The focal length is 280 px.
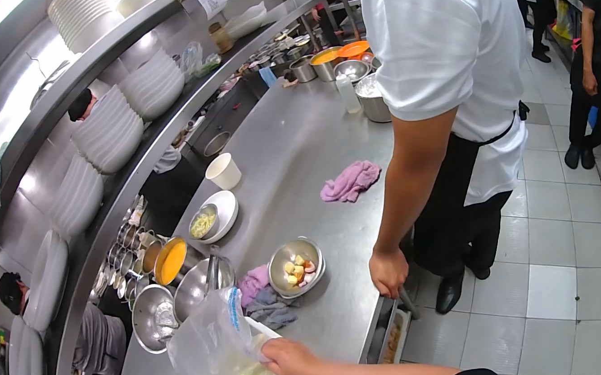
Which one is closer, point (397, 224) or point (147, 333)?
point (397, 224)

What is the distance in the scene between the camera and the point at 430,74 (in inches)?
12.00

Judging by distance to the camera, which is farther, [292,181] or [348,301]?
[292,181]

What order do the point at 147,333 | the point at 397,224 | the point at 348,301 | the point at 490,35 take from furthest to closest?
1. the point at 147,333
2. the point at 348,301
3. the point at 397,224
4. the point at 490,35

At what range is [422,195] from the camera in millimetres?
483

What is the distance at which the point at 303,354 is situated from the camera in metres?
0.45

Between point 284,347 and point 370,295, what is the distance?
26.2 centimetres

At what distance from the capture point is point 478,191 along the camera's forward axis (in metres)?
0.54

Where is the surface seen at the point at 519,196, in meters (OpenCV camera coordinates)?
(1.458, 0.022, 1.433)

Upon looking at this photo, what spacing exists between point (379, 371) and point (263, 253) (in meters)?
0.58

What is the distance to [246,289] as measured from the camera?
0.78m

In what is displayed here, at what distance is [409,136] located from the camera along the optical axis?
1.296 ft

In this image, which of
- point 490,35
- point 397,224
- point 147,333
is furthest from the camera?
point 147,333

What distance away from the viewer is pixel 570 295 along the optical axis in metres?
0.86

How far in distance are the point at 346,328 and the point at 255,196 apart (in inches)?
25.85

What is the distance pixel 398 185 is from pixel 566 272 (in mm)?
1458

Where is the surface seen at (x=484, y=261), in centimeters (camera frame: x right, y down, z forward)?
(90.9, 35.9, 111.8)

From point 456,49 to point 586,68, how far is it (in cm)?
134.2

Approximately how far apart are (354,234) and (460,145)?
1.282 ft

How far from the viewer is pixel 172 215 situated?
2.19 metres

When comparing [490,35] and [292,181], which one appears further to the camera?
[292,181]

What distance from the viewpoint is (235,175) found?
3.980ft

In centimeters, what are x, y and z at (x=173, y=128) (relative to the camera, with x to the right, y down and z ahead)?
(-28.9, -13.5, 56.4)
